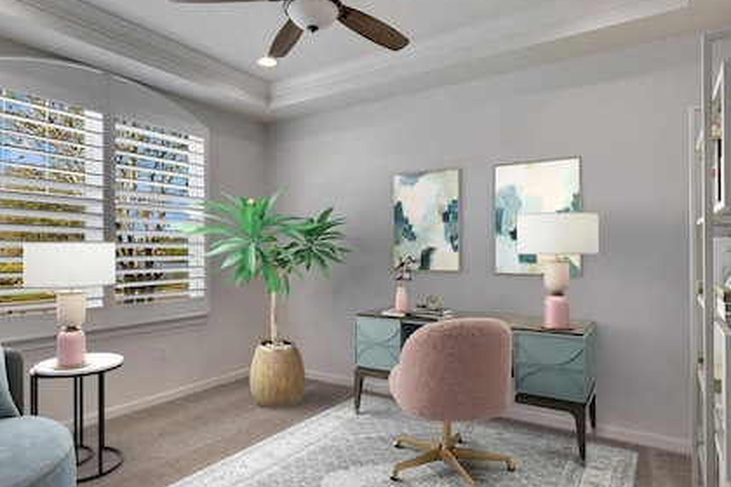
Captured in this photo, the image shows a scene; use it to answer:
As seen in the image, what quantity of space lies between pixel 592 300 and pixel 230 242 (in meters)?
2.58

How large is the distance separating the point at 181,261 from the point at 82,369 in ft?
5.16

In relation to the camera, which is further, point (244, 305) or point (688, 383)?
point (244, 305)

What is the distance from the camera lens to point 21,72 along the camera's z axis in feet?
9.50

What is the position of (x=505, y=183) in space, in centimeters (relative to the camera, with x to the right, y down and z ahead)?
(100, -43, 358)

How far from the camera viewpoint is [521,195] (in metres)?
3.52

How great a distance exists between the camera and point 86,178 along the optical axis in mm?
3245

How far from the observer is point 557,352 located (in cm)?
283

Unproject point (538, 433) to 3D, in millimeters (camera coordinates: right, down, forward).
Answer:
(1106, 1233, 3196)

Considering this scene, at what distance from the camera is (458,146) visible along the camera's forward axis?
3.80 meters

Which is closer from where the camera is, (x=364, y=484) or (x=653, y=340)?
(x=364, y=484)

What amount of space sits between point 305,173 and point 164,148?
1319 mm

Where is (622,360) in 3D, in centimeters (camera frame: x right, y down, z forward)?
(163, 75, 321)

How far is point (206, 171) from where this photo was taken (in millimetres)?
4163

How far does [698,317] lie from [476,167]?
5.56ft

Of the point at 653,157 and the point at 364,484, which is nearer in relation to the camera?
the point at 364,484

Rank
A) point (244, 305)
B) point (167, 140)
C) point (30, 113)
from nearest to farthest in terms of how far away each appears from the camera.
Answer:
point (30, 113)
point (167, 140)
point (244, 305)

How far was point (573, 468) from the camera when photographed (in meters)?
2.70

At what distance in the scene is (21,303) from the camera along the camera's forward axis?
2.88 metres

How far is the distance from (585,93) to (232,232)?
2.67 metres

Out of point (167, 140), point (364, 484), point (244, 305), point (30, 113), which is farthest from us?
point (244, 305)

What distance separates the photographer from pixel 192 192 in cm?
404

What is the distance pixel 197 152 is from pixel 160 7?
135 cm
